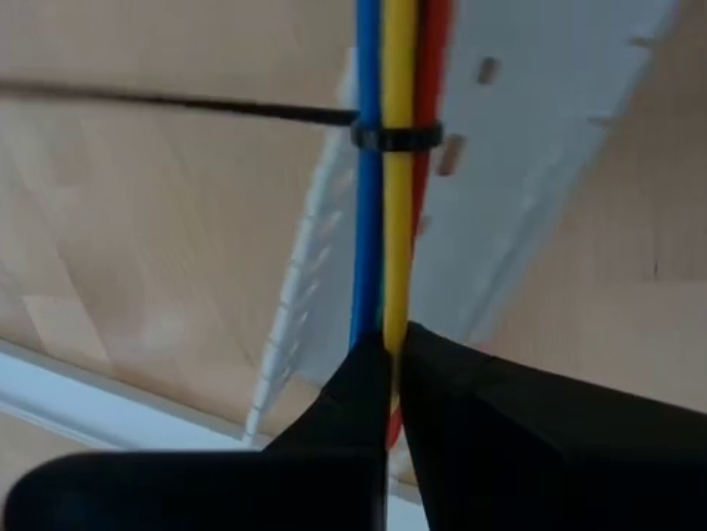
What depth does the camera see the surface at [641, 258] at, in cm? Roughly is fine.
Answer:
14cm.
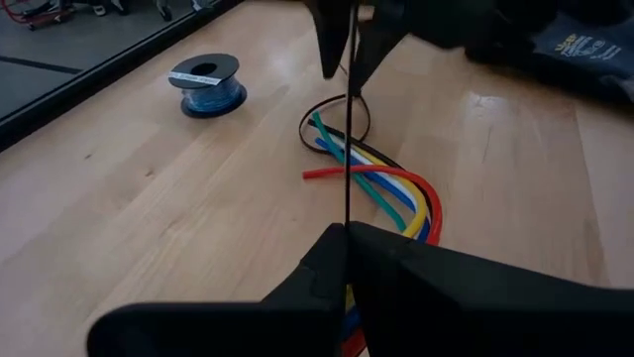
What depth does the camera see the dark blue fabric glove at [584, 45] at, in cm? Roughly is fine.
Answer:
29cm.
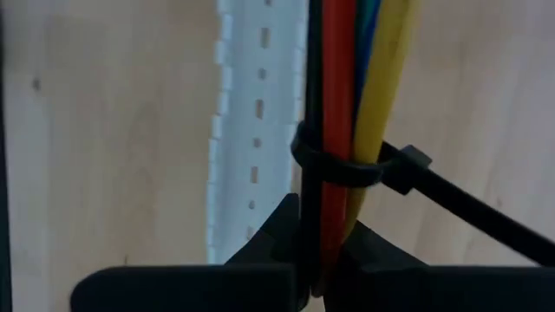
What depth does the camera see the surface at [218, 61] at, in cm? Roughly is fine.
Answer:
20cm.
